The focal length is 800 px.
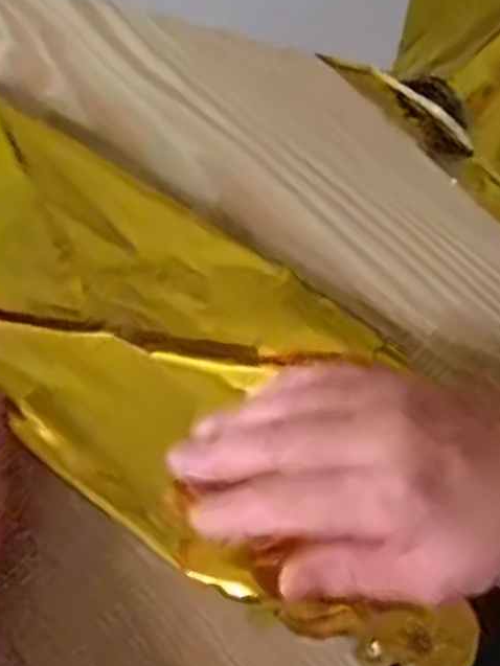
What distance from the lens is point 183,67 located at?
1.404ft

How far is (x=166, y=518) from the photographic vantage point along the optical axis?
0.332 m

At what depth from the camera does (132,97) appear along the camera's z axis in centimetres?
41.8

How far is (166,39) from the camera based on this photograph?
0.435m

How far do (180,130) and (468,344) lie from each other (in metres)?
0.180

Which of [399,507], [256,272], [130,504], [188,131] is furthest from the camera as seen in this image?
[188,131]

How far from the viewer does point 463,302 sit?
38.4cm

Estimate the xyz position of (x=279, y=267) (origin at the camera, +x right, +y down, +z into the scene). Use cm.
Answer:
(1.4, -3.1, 37.5)

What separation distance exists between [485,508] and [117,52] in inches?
11.87

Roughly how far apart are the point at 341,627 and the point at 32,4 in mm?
356

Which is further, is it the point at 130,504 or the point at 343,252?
the point at 343,252

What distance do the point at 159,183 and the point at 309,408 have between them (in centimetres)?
15.4

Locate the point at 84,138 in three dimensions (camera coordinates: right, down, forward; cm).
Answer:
(-8.3, -9.7, 40.1)

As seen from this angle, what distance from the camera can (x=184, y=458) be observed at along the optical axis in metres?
0.316

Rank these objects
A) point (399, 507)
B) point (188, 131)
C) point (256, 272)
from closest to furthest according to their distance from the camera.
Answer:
point (399, 507) < point (256, 272) < point (188, 131)

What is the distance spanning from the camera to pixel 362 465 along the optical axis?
0.273 m

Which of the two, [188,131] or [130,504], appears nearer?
[130,504]

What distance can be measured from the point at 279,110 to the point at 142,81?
0.243 feet

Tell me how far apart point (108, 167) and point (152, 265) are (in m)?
0.056

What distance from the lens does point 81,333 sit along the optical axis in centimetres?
35.6

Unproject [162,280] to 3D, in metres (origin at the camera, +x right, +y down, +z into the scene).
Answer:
(-0.041, -0.024, 0.370)

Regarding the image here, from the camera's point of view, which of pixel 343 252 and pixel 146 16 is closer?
pixel 343 252

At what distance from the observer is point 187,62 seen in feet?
1.410
